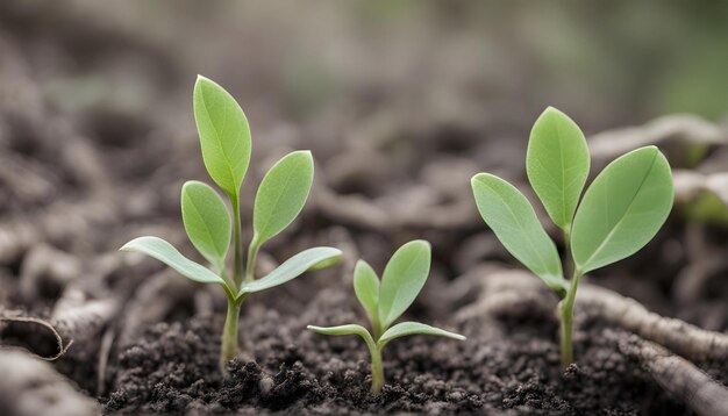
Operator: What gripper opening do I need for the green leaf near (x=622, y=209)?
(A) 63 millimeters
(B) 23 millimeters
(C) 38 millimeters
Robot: (B) 23 millimeters
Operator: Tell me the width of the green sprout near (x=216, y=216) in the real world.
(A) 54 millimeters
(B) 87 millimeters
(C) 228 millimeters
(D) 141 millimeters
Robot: (A) 54 millimeters
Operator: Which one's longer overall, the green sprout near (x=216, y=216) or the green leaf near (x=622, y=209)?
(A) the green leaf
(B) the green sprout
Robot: (B) the green sprout
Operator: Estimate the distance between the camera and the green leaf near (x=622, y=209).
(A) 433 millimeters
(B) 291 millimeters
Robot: (B) 291 millimeters
